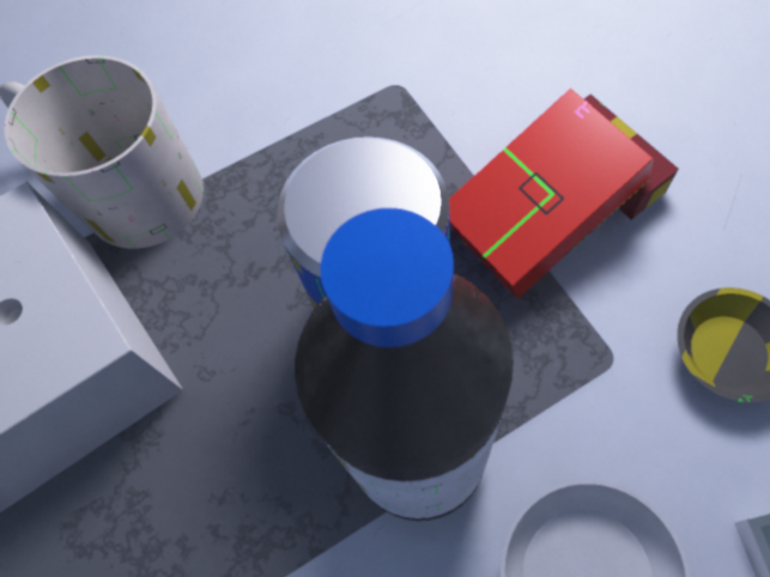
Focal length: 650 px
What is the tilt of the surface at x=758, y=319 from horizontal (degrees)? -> 57 deg
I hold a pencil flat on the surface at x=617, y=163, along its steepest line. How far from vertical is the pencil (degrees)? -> 74 deg
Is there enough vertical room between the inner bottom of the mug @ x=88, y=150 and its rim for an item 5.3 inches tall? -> Nope
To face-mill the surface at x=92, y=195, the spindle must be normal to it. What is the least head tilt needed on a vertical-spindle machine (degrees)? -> 89 deg
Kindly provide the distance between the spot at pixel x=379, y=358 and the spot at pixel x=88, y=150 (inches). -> 12.9 inches
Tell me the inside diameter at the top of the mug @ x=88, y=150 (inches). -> 2.9 inches
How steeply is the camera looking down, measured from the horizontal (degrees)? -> 64 deg
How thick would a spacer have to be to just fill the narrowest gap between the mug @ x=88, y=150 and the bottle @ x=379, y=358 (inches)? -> 6.5 inches
